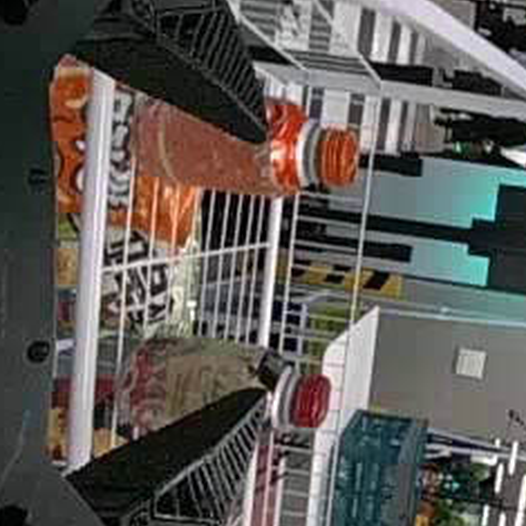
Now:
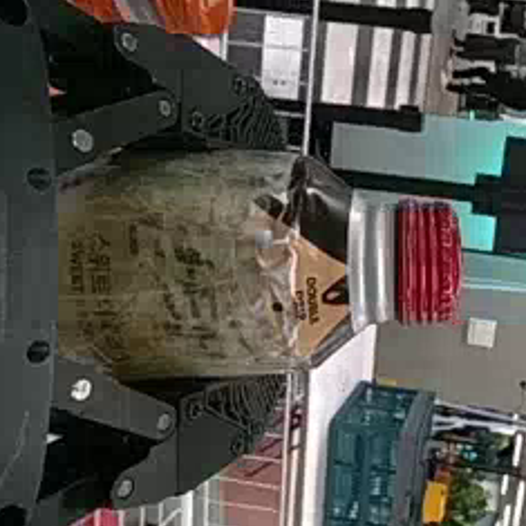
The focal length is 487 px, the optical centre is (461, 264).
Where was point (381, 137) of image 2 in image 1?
[382, 181]
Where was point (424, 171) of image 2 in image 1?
[418, 209]
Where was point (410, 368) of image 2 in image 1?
[403, 397]
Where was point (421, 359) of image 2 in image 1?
[412, 388]
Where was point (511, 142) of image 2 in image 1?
[503, 189]
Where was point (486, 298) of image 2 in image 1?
[476, 331]
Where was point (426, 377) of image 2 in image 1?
[418, 405]
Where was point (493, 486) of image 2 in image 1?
[474, 519]
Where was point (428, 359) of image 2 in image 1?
[418, 388]
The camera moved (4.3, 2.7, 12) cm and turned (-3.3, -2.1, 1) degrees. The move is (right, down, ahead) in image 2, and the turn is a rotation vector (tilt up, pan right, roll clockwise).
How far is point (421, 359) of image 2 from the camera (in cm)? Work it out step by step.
In image 1: (412, 388)
Lens distortion: small
Without the rotation = (412, 388) rotated by (3.3, 2.1, -1) degrees = (432, 359)
Disparity in x = 432 - 421 = 11 px
Pixels from centre = 432 - 461 = -29 px
Depth = (focal length * move right - pixels from centre * move ahead) / disparity = (487 * 4.3 - (-29) * 12) / 11 = (2094.1 - (-348)) / 11 = 2442.1 / 11 = 222.0 cm
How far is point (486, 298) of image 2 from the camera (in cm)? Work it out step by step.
In image 1: (476, 331)
Lens distortion: small
Without the rotation = (476, 331) rotated by (3.3, 2.1, -1) degrees = (495, 302)
Disparity in x = 495 - 486 = 9 px, too small to triangulate
Estimated depth: about 214.7 cm
